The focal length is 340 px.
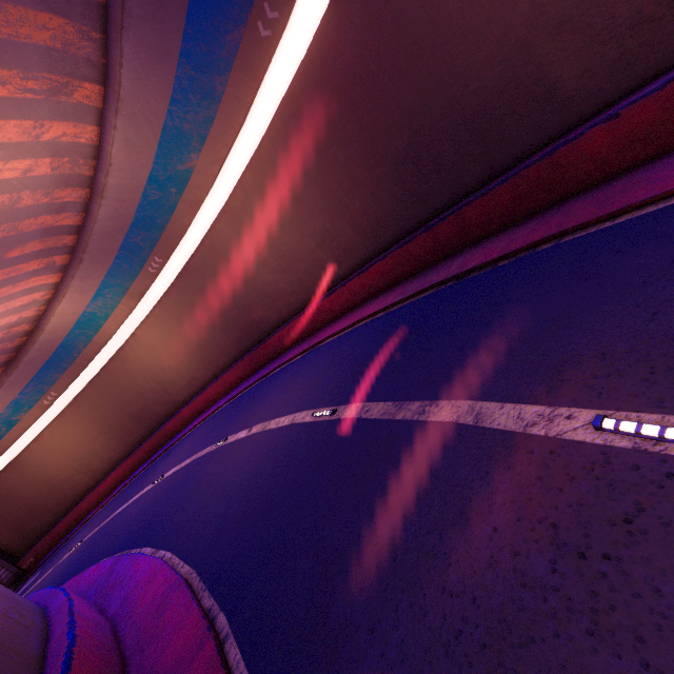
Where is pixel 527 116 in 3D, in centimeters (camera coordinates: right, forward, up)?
(461, 817, 535)

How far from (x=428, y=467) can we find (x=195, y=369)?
22540 mm

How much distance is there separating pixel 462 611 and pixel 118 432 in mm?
31832

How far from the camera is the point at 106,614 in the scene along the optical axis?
31.6 ft

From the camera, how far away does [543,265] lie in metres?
7.14

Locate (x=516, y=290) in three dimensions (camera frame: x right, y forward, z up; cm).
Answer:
(384, 720, 100)

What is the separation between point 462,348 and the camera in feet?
23.0

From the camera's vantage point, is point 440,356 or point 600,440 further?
point 440,356

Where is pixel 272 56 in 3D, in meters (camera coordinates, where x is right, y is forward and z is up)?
(-2.02, 10.50, 8.74)

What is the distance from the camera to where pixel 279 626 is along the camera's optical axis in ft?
16.3

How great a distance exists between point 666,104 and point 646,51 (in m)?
1.10

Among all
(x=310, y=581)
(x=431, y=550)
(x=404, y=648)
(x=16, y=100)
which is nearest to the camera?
(x=404, y=648)

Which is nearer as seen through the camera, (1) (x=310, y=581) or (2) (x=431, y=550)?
(2) (x=431, y=550)

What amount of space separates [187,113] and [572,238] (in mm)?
13198

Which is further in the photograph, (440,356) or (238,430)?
(238,430)

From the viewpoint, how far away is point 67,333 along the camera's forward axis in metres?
22.7

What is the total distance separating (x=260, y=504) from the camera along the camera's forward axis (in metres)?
8.23

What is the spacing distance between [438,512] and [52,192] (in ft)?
57.0

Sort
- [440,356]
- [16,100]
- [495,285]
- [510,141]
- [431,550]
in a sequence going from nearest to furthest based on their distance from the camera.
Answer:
[431,550], [440,356], [495,285], [510,141], [16,100]

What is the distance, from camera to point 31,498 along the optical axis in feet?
94.8

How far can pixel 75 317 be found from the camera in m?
21.7

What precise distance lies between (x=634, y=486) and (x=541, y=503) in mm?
851

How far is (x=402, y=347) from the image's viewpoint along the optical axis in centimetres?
916
